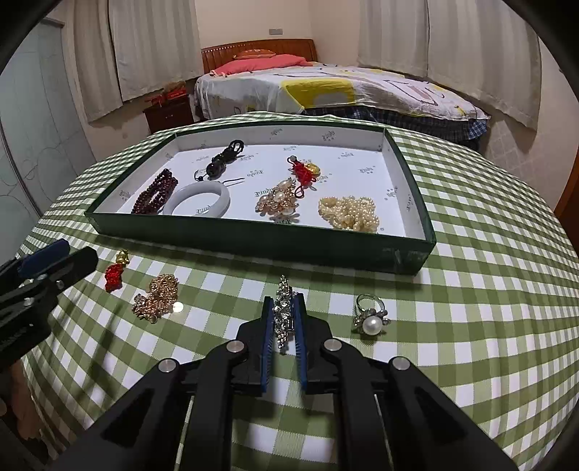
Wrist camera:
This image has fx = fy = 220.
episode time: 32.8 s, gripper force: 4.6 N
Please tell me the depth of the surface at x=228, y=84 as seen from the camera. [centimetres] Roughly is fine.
80cm

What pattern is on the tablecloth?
The tablecloth has a green and white checked pattern.

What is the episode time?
The episode time is 32.8 s.

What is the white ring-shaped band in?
The dark green tray

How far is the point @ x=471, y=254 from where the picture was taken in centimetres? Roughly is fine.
14cm

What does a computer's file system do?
A file system organises how data is stored and found on a drive.

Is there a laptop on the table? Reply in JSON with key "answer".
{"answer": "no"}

